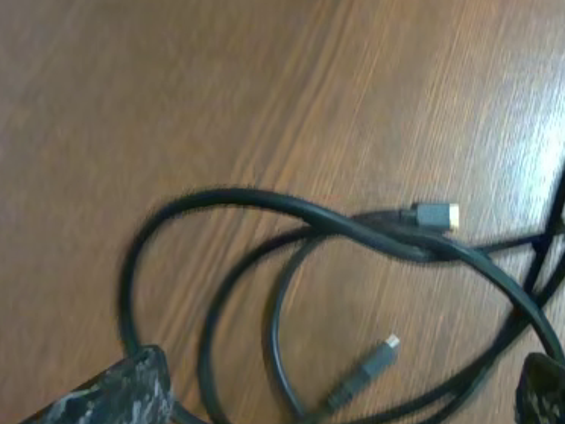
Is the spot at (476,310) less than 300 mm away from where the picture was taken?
yes
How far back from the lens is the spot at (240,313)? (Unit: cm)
27.3 cm
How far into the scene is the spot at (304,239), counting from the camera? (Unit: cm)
28.3 cm
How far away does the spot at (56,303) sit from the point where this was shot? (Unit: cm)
28.7 cm
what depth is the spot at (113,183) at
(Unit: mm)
308 mm
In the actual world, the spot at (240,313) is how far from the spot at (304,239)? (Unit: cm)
5.3 cm
